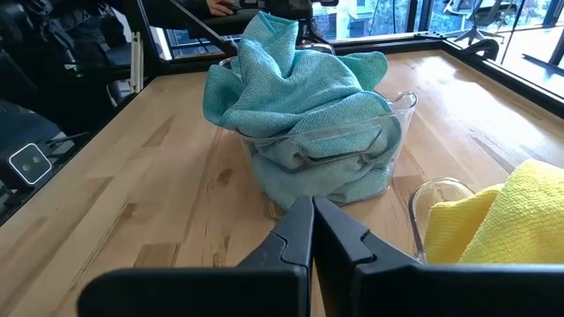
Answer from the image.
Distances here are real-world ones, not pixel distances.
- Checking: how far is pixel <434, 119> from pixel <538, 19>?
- about 3979 millimeters
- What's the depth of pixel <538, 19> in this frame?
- about 3121 millimeters
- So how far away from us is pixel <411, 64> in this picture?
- about 640 millimeters
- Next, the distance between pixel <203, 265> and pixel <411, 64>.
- about 606 millimeters
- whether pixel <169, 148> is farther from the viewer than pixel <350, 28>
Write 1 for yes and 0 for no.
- 0
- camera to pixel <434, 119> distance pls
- about 433 millimeters
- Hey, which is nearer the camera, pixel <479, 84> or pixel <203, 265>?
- pixel <203, 265>
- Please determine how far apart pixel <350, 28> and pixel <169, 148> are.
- about 2836 millimeters
